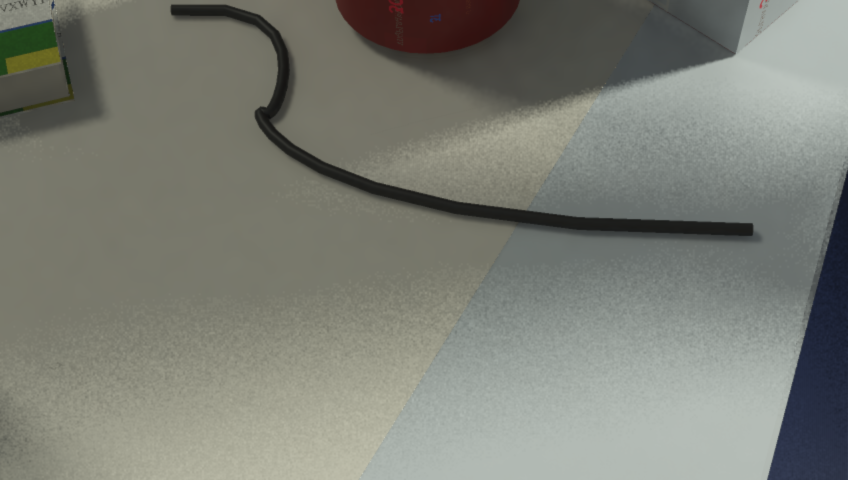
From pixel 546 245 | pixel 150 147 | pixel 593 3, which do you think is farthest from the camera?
pixel 593 3

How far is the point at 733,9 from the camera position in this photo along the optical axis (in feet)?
1.51

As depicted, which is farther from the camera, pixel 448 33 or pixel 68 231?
pixel 448 33

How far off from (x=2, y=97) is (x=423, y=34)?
6.15 inches

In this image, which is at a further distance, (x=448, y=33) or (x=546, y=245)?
(x=448, y=33)

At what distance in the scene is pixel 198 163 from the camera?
0.45 metres

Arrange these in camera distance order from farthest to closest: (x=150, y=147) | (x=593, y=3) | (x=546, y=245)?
(x=593, y=3), (x=150, y=147), (x=546, y=245)

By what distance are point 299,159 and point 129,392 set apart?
10.4 cm

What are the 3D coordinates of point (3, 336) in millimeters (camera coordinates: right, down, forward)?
(-137, 31, 408)

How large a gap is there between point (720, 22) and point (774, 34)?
0.03 meters

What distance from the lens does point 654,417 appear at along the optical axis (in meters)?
0.39

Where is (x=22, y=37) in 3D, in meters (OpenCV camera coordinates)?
(-0.147, -0.074, 0.459)

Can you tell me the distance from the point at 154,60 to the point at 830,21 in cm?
26.1

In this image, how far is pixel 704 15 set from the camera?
474 mm

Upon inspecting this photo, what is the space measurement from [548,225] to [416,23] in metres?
0.09

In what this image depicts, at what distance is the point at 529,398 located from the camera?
391 millimetres

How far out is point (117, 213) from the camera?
1.433 ft

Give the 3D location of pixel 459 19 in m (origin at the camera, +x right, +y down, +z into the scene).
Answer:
(0.013, -0.081, 0.459)

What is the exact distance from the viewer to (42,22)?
46.4 cm

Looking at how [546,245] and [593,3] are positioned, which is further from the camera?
[593,3]

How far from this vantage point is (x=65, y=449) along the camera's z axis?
0.38 meters

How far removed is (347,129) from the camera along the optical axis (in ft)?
1.50

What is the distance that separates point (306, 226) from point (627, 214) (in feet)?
0.36
